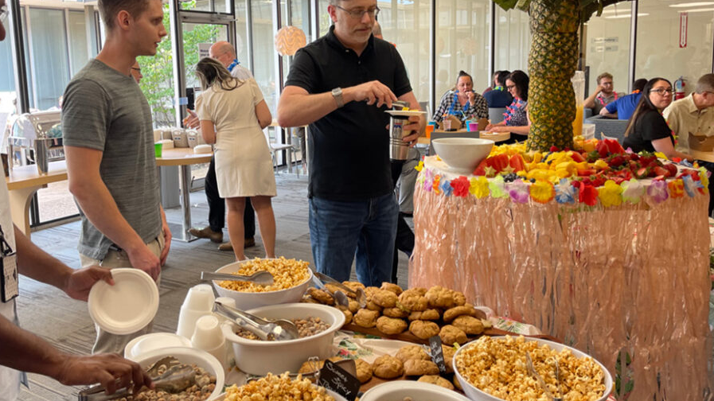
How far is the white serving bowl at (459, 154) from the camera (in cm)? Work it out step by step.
Endpoints: (432, 143), (493, 143)
True size ≈ 19.6 cm
Size in pixels = 493 - 432 = 61 px
Focal length ≈ 580 px
Distance from the camera = focal length × true size / size in pixels = 580 × 19.6 / 61 = 186.4 cm
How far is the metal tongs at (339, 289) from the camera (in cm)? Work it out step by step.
Endpoints: (313, 281), (366, 303)
True size ≈ 14.8 cm
Size in pixels = √((366 - 313)² + (303 - 281)²) = 57 px
Distance from the camera = focal length × true size / size in pixels = 580 × 14.8 / 57 = 150.6 cm
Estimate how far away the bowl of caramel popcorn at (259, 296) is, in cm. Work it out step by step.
Endpoints: (215, 289), (313, 274)
True size ≈ 23.5 cm
Size in pixels = √((313 - 215)² + (289 - 274)²) = 99 px
Distance from the camera = focal length × true size / size in pixels = 580 × 23.5 / 99 = 137.7 cm
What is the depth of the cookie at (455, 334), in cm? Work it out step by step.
Endpoints: (438, 334), (466, 334)
True size ≈ 6.2 cm
Size in pixels = 466 - 438 = 28 px
Distance from the camera = focal length × true size / size in pixels = 580 × 6.2 / 28 = 128.4 cm
